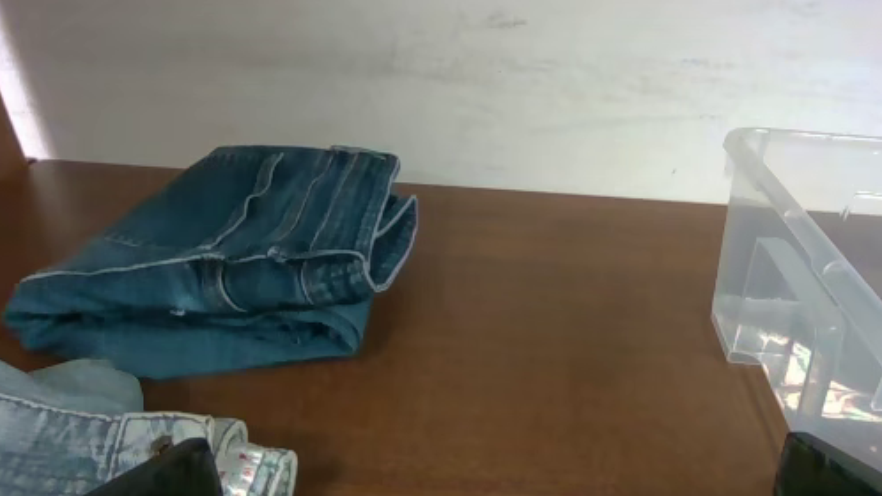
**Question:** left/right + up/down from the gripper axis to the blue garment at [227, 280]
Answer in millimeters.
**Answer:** 167 to the left; 90 down

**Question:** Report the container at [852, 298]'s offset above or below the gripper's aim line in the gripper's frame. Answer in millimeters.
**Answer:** 36 down

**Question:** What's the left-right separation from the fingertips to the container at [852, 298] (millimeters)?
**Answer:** 134 to the right

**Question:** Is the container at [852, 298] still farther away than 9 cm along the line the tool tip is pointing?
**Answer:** yep

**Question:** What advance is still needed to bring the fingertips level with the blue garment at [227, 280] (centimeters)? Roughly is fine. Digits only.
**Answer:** 24

